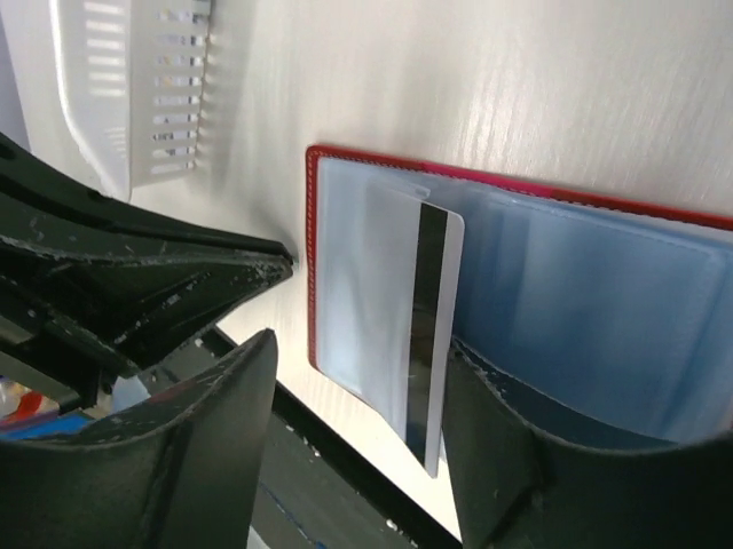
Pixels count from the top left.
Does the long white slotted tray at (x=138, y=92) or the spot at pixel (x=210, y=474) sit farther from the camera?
long white slotted tray at (x=138, y=92)
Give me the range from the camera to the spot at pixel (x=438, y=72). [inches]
5.3
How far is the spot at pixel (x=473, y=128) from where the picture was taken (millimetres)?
131
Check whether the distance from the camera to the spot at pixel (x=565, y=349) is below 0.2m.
yes
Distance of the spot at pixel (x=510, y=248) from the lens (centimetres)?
12.9
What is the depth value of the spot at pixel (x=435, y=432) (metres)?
0.148
